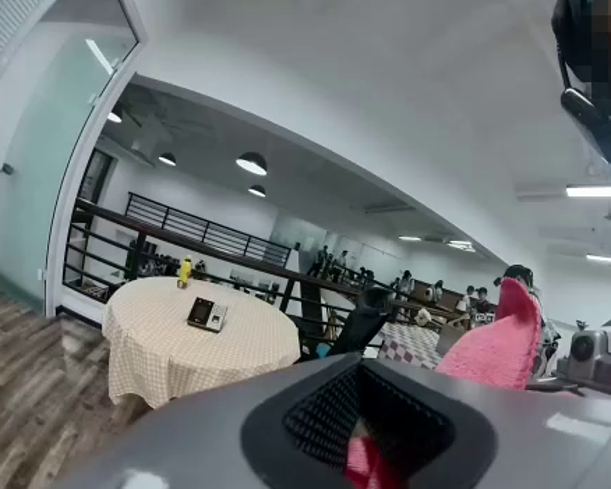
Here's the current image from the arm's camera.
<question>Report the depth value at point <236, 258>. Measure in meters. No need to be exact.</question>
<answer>1.9</answer>
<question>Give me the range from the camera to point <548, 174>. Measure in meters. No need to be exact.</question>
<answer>2.1</answer>
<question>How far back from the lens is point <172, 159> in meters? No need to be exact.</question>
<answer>6.5</answer>
